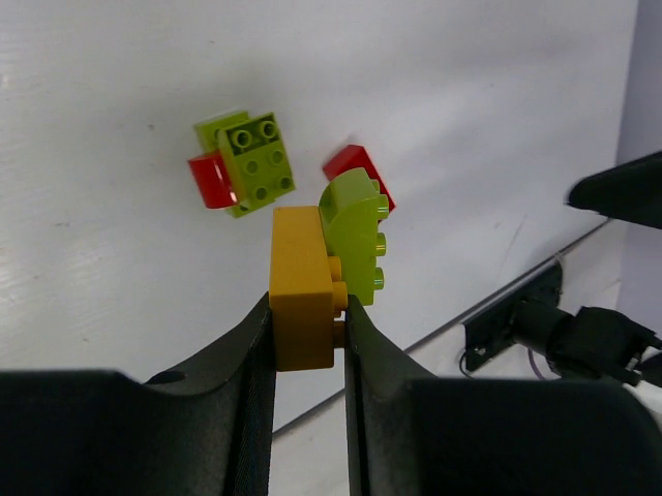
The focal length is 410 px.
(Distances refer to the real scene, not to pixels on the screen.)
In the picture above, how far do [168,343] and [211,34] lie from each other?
0.687ft

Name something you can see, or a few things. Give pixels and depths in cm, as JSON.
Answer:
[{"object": "lime green brick", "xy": [355, 238], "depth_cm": 14.5}, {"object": "yellow brick", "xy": [303, 300], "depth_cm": 11.9}]

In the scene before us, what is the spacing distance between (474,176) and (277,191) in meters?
0.259

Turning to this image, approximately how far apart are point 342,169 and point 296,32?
0.099 m

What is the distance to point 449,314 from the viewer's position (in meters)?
0.466

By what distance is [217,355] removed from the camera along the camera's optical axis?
0.087 m

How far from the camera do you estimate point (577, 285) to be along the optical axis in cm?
61.8

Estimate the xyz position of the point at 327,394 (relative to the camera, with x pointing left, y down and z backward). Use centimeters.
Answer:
(0.2, 14.1, -39.5)

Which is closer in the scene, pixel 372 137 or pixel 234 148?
pixel 234 148

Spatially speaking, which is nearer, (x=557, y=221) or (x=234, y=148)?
(x=234, y=148)

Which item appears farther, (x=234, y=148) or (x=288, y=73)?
(x=288, y=73)

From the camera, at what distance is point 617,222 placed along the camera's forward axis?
63.0 cm

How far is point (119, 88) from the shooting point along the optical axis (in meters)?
0.230

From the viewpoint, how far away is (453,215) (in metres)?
0.419

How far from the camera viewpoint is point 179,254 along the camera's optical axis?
27.6 centimetres

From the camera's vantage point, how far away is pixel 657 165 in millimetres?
159

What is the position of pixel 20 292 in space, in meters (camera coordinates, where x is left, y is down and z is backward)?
(0.180, 0.025, -0.232)

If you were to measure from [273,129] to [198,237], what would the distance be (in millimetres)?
99
